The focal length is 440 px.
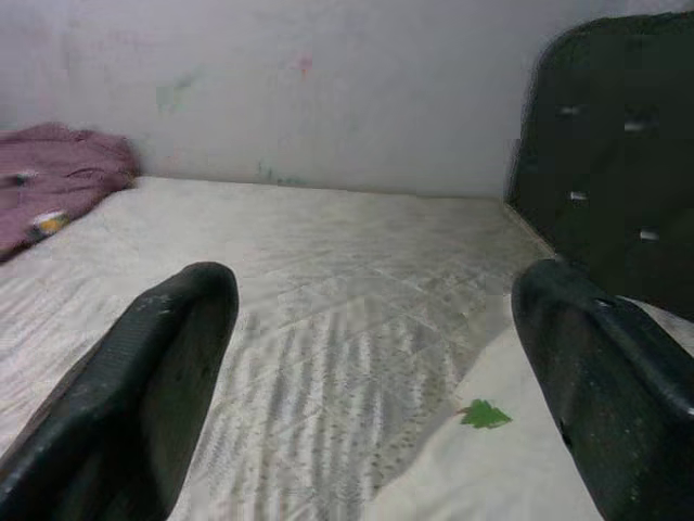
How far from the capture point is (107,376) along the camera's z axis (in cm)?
6.0

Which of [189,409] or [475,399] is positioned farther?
[475,399]

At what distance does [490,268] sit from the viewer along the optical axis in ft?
3.421

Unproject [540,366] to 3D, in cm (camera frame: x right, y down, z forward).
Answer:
(3.9, 2.2, 9.1)

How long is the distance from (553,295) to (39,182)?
1446 millimetres

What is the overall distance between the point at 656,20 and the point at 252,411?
40.95 inches

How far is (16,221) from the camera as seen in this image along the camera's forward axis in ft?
3.370

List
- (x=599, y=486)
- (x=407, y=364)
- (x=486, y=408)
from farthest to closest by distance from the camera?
1. (x=407, y=364)
2. (x=486, y=408)
3. (x=599, y=486)

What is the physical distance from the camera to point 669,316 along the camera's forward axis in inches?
24.09

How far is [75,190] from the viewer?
120.6 cm

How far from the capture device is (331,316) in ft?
2.696

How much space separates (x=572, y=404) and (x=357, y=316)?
754mm

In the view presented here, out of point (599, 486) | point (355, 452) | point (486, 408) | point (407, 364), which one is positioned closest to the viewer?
point (599, 486)

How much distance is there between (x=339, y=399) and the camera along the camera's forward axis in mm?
638

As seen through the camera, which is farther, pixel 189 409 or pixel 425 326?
pixel 425 326

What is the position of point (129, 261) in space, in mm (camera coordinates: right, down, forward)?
(-477, 1, 950)

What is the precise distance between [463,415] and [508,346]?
0.133 metres

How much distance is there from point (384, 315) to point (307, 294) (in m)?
0.159

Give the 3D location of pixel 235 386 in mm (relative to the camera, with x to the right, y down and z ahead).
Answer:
(-168, 184, 643)

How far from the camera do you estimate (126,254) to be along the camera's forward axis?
97.4cm

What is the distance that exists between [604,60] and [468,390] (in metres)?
0.889

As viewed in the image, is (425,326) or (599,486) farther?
(425,326)

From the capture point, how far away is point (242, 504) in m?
0.486
